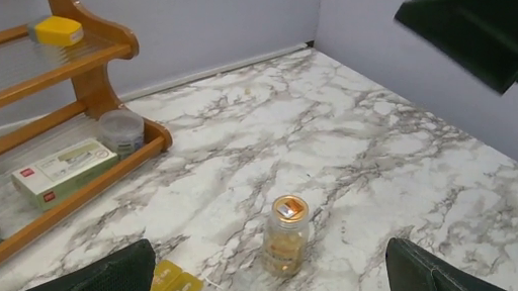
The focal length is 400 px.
### Width of the round gold-topped cap please.
A) 3.8 cm
B) 1.8 cm
A

